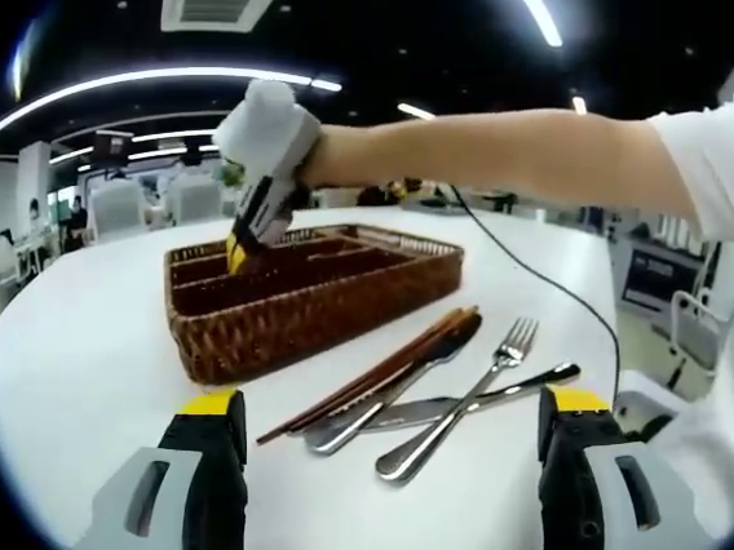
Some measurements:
Prompt: Okay, the point at (x=242, y=264) versus the point at (x=262, y=158): which one's closer to the camera?
Response: The point at (x=262, y=158)

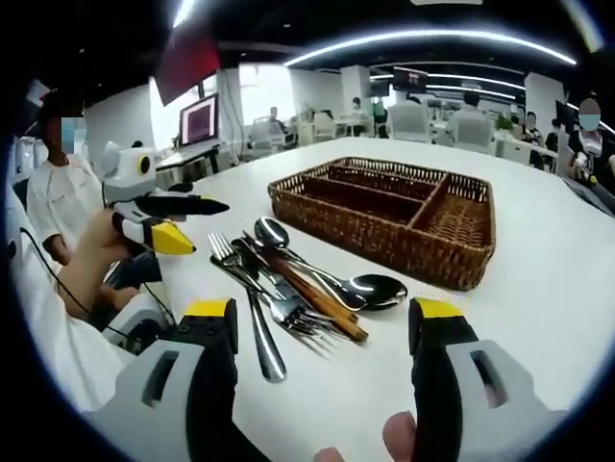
Prompt: Okay, the point at (x=387, y=359) versus the point at (x=420, y=112): which one's closer to the camera?
Response: The point at (x=387, y=359)

